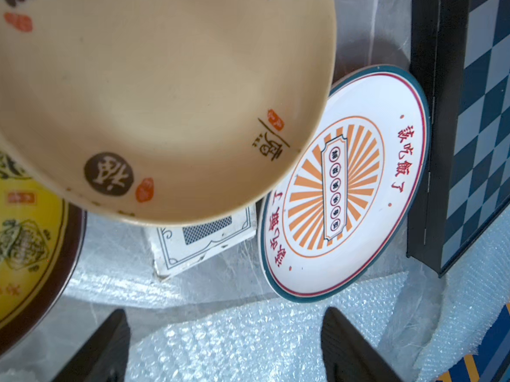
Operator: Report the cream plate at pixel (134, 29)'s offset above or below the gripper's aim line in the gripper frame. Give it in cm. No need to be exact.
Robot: Up by 8 cm
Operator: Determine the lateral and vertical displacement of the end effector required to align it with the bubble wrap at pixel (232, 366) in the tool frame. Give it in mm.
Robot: Right by 4 mm, down by 166 mm
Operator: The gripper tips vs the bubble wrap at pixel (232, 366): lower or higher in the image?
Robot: Higher
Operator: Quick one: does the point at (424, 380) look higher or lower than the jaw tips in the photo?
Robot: Lower
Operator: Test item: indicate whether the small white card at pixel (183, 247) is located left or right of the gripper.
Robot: Left
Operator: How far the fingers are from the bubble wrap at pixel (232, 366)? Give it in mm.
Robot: 185 mm
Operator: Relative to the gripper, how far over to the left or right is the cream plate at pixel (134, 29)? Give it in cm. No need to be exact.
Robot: Left by 4 cm
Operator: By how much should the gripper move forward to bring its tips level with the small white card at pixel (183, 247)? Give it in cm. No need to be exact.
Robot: 5 cm
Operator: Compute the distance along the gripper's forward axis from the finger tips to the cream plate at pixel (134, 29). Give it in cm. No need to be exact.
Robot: 7 cm
